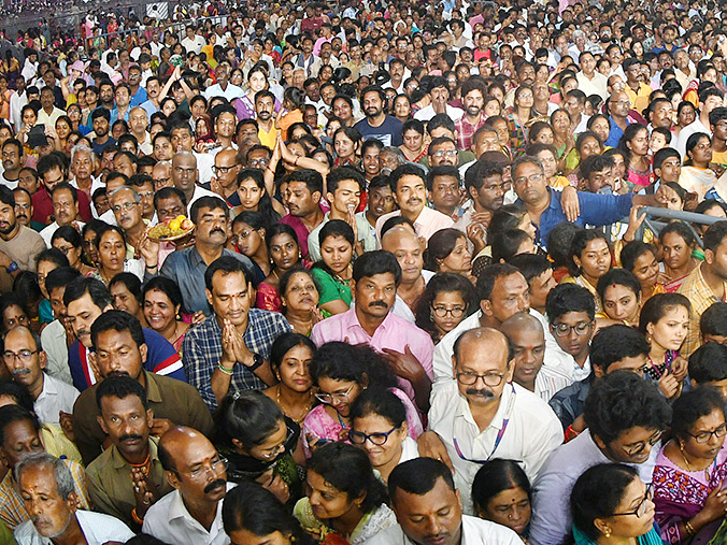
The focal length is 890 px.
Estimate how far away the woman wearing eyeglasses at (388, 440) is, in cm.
299.2
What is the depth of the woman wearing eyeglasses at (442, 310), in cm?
392.0
